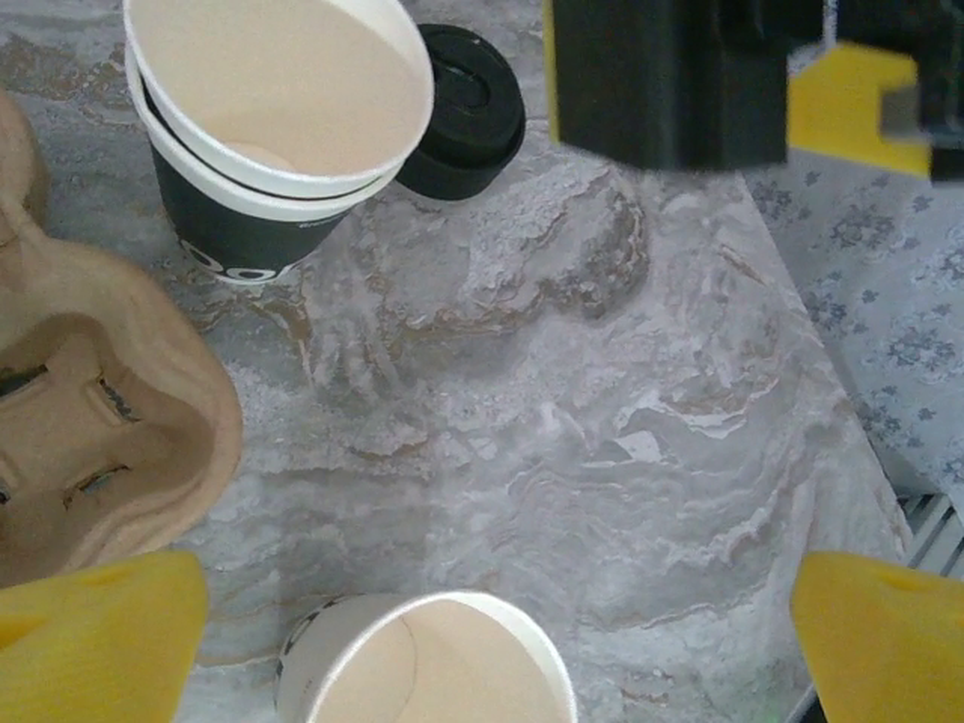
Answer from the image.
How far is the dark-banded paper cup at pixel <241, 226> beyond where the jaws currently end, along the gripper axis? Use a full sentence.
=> Moving straight along its axis, the tool tip reaches the level of the dark-banded paper cup at pixel <241, 226> after 12.8 cm.
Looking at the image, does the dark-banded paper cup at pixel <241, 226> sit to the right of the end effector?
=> No.
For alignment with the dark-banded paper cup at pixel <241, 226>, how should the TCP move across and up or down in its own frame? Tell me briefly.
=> It's 8.6 cm left and 2.8 cm up.
